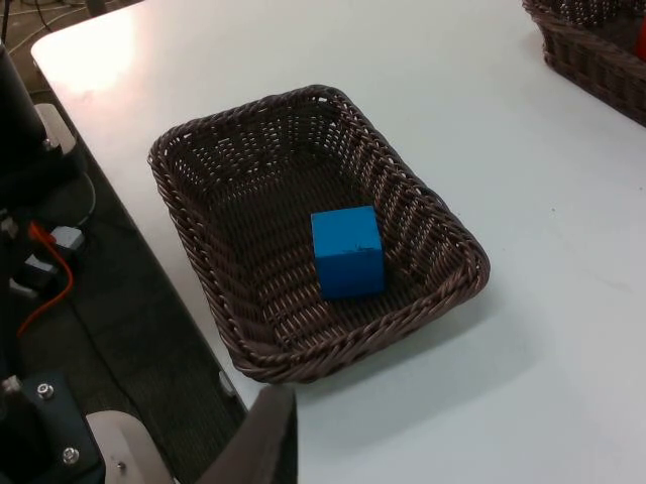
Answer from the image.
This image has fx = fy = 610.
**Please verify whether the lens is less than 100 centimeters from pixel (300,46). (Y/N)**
Y

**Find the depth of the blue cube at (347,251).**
44.9 centimeters

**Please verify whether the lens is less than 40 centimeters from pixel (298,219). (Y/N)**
N

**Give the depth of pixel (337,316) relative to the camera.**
47.7 centimeters

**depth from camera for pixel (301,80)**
72.0 centimeters

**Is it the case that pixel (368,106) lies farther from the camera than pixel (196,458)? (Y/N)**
N

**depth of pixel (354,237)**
45.8 centimeters

